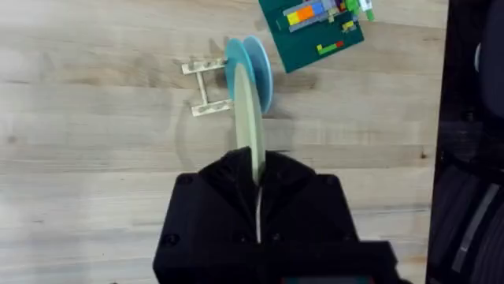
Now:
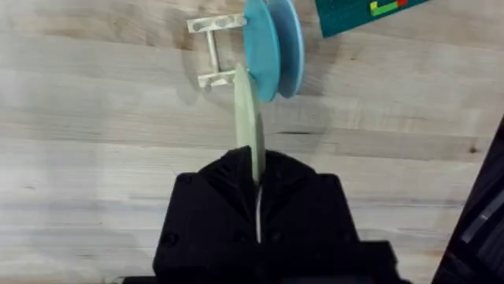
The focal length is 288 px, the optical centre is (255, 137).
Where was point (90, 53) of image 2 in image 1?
[103, 95]
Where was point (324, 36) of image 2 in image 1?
[287, 72]
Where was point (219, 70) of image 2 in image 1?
[208, 102]
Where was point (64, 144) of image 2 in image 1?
[74, 176]
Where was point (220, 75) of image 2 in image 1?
[209, 105]
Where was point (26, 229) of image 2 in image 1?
[28, 268]
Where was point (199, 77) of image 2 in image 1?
[192, 108]
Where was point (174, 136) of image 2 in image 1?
[172, 161]
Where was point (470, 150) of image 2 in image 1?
[421, 156]
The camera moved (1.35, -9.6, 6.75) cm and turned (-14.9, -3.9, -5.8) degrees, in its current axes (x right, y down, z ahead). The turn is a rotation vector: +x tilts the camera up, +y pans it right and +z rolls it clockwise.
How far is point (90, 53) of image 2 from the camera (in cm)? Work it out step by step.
Match in image 1: (103, 95)
Lens distortion: small
With the camera's turn undone = (103, 95) rotated by (14.9, 3.9, 5.8) degrees = (125, 1)
Disparity in y = 1 - 53 = -52 px
Pixels from centre = 1 - 137 = -136 px
Depth = (focal length * move down - pixels from centre * move ahead) / disparity = (288 * (-9.6) - (-136) * 6.75) / (-52) = (-2764.8 - (-918)) / (-52) = -1846.8 / (-52) = 35.5 cm
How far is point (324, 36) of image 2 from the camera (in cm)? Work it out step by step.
Match in image 1: (287, 72)
Lens distortion: small
With the camera's turn undone = (287, 72) rotated by (14.9, 3.9, 5.8) degrees = (323, -10)
Disparity in y = -10 - 36 = -46 px
Pixels from centre = -10 - 137 = -147 px
Depth = (focal length * move down - pixels from centre * move ahead) / disparity = (288 * (-9.6) - (-147) * 6.75) / (-46) = (-2764.8 - (-992.25)) / (-46) = -1772.55 / (-46) = 38.5 cm
